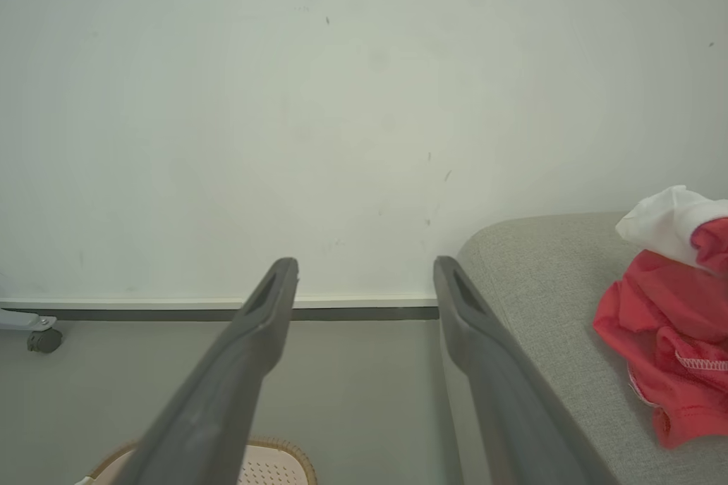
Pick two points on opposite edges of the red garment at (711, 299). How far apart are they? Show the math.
True size ≈ 15.0 cm
Endpoints: (711, 199), (711, 434)
Size in the image = 434 − 199 = 235 px
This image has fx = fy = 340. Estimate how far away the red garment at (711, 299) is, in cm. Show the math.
Distance from the camera = focal length × true size / size in the image = 340 × 15.0 / 235 = 21.7 cm
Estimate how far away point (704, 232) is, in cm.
21.7
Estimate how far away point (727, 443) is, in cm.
20.3
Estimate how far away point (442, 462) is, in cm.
54.6
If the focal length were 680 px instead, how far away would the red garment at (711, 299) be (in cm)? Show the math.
Distance from the camera = focal length × true size / size in the image = 680 × 15.0 / 235 = 43.4 cm
